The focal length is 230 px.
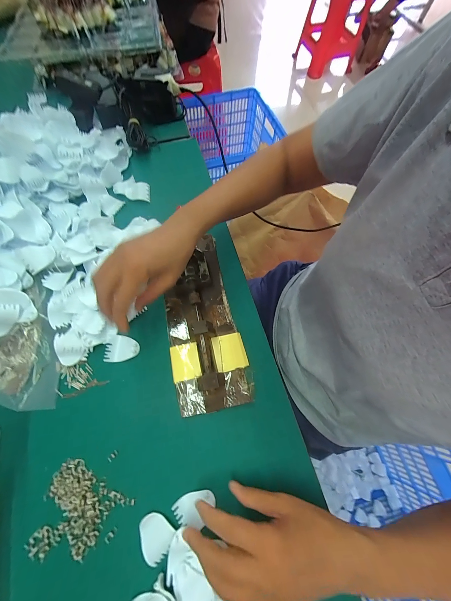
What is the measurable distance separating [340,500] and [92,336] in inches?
40.51

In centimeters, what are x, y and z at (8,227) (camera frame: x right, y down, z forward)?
(-32.2, -10.9, 33.5)

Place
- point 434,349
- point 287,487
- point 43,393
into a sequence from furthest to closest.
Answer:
1. point 43,393
2. point 287,487
3. point 434,349

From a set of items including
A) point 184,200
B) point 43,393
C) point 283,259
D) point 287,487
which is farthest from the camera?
point 283,259

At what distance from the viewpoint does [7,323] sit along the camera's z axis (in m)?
0.321

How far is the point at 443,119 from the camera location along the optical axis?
0.565ft

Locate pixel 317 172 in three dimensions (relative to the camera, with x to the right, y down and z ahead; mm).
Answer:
(135, -186, 329)

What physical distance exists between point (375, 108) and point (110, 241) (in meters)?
0.391

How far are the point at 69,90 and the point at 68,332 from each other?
1.560 ft

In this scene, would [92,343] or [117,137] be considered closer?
[92,343]

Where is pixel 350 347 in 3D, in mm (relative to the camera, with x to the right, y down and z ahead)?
(140, 53, 252)

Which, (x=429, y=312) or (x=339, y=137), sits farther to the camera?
(x=339, y=137)

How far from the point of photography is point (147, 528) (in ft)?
0.859

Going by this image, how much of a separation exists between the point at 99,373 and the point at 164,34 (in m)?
0.904

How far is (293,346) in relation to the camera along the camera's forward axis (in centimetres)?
39.5

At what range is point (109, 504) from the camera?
272mm

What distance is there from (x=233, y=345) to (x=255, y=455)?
0.143 metres

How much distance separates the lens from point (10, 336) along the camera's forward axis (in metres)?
0.327

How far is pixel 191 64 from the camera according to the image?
1092 mm

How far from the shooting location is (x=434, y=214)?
0.176 meters

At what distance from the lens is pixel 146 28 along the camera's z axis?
561 mm

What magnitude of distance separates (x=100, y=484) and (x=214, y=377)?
19.4cm

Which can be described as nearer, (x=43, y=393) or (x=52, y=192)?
(x=43, y=393)
